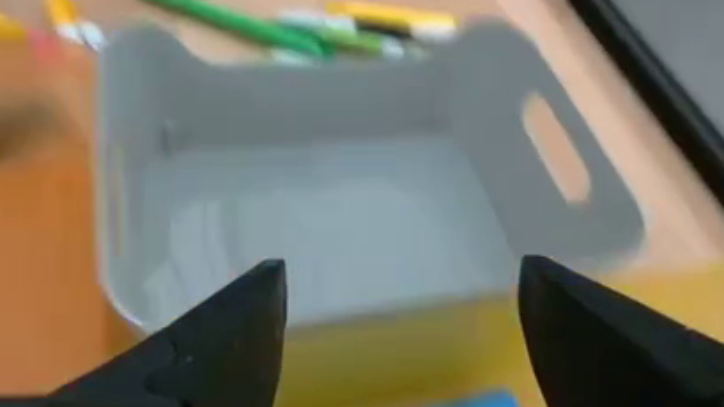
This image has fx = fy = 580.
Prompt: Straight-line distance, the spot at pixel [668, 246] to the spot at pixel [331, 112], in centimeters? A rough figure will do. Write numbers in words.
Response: twenty centimetres

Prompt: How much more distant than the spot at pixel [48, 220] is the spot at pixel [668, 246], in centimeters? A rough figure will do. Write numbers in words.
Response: seven centimetres

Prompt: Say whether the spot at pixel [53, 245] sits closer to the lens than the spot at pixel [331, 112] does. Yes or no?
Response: yes

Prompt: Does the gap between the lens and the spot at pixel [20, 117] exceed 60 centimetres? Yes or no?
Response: no

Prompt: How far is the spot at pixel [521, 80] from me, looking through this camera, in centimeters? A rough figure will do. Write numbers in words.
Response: twenty-eight centimetres

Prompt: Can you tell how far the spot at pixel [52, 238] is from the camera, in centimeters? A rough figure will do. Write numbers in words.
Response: twenty-five centimetres

